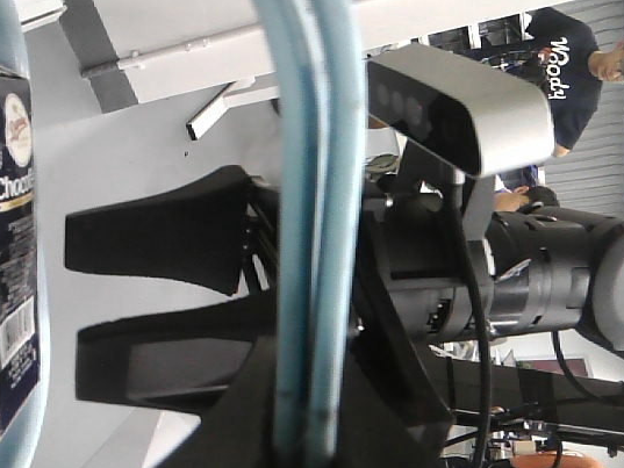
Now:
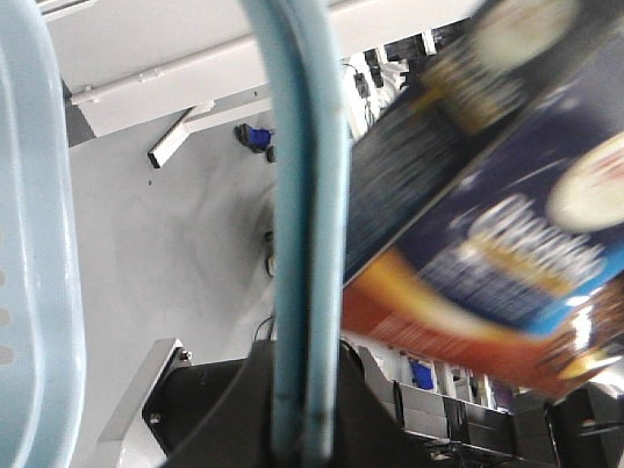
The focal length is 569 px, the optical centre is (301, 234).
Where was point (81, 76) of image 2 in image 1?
[129, 40]
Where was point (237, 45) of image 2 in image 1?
hidden
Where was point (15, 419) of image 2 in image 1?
hidden
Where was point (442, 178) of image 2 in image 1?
moved
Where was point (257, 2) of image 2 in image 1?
moved
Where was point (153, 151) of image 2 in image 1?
[192, 122]
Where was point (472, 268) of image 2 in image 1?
moved
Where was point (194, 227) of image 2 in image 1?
hidden
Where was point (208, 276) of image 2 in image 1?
hidden
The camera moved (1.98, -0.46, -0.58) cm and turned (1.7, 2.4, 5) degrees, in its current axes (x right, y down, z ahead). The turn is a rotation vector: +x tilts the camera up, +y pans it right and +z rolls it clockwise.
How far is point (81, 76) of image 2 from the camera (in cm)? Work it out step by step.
In image 1: (129, 40)
Lens distortion: small
Corrected for the turn = (129, 40) rotated by (-1.7, -2.4, -5) degrees = (89, 73)
Shift in x = 89 - 81 = 8 px, too small to triangulate
Depth by eye ≈ 130.8 cm
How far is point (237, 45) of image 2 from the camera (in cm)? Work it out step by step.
In image 1: hidden, so can't triangulate
Depth by eye ≈ 125.5 cm
